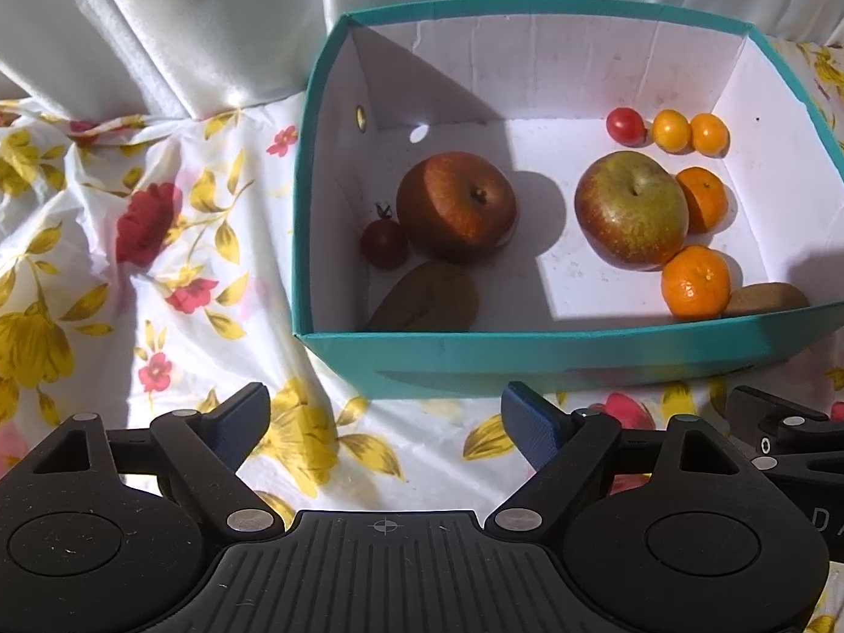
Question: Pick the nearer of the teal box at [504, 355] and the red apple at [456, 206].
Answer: the teal box

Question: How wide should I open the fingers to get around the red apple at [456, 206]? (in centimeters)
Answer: 6.5 cm

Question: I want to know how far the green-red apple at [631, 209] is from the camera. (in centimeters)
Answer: 21.0 cm

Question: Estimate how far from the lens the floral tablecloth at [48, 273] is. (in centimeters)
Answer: 26.7 cm

